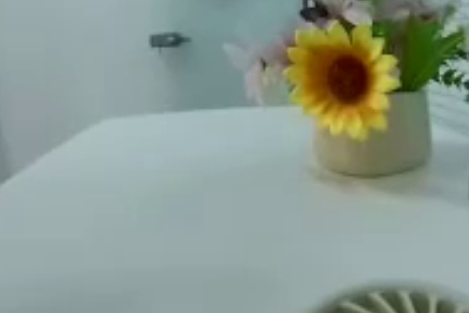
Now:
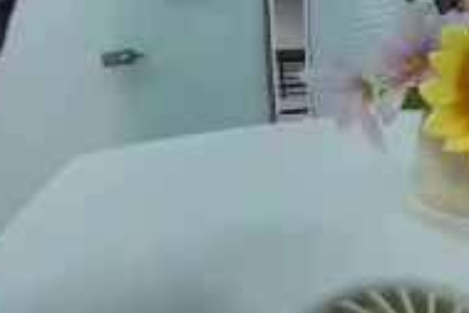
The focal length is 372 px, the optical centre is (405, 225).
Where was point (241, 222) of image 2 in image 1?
[188, 163]
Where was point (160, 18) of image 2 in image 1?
[206, 6]
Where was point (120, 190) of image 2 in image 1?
[126, 142]
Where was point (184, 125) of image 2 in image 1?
[221, 106]
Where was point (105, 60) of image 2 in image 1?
[152, 42]
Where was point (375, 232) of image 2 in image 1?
[265, 174]
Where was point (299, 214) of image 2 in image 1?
[227, 162]
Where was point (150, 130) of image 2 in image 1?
[189, 108]
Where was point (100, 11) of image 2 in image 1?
out of view
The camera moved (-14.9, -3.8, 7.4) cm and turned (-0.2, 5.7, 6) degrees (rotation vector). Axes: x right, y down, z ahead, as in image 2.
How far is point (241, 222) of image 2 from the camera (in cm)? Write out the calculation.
In image 1: (188, 163)
Lens distortion: too large to triangulate
Estimated depth ~ 26.0 cm
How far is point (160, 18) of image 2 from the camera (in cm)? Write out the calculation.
In image 1: (206, 6)
Lens distortion: too large to triangulate
Estimated depth ~ 155.6 cm
